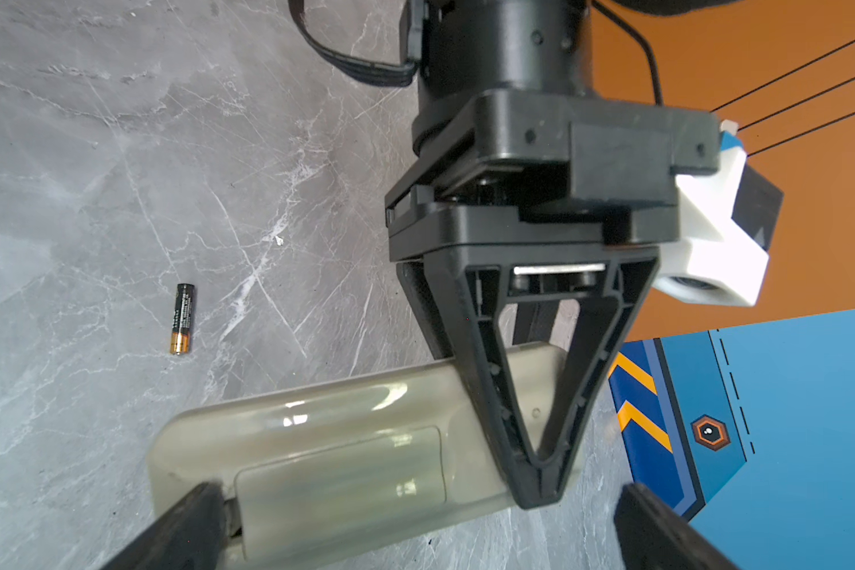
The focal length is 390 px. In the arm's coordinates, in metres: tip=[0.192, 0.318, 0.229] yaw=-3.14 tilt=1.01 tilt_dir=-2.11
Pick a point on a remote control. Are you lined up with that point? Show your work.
Remote control: at (342, 456)
Going straight down, the gripper lands at: (380, 494)
Gap right in the image ≈ -0.011 m
Gap up in the image ≈ 0.010 m
Image right, in the arm's axes = (cos(yaw), sin(yaw)) = (cos(-3.14), sin(-3.14)) = (-1.000, -0.002)
Image up, in the arm's axes = (-sin(yaw), cos(yaw)) = (0.002, -1.000)
Move = gap right × image right + gap up × image up = -0.011 × (-1.000, -0.002) + 0.010 × (0.002, -1.000) = (0.011, -0.010) m
Target = tip + move = (0.192, 0.318) + (0.011, -0.010) = (0.203, 0.308) m
Length of the move = √(0.011² + (-0.010)²) = 0.015 m
Lined up (within 0.02 m)? 0.015 < 0.02, so yes
